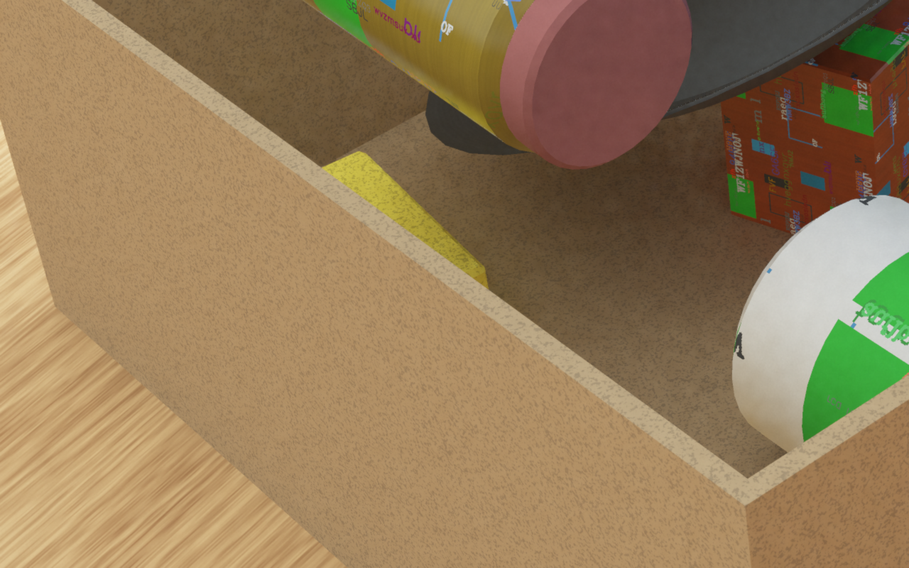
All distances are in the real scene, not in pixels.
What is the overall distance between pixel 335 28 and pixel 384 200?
0.267ft

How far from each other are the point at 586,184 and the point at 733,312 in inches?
3.76

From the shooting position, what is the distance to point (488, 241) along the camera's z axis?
1013 millimetres

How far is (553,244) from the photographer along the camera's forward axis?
3.301 feet

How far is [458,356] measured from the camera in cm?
74.2

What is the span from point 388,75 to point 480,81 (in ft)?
0.778

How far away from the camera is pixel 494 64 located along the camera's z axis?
2.707 feet

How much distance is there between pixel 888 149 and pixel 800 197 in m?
0.041

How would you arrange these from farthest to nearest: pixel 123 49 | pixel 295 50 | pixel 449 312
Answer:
pixel 295 50 → pixel 123 49 → pixel 449 312

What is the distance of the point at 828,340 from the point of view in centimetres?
83.3

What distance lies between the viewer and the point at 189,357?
0.925 metres

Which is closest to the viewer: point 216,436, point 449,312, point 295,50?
point 449,312

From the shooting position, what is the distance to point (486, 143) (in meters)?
0.923

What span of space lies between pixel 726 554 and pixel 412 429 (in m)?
0.150

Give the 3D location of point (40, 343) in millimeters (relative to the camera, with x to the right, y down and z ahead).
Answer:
(-149, 21, 1007)

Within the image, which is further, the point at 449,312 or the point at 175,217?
the point at 175,217

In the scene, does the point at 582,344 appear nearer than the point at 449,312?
No

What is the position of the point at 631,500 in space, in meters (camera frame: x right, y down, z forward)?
(0.044, 0.054, 0.696)

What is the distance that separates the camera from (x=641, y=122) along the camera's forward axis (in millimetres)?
851

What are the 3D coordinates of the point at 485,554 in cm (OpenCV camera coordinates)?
(0.9, 7.7, 79.3)

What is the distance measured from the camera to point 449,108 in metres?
0.972

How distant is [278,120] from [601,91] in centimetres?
23.3
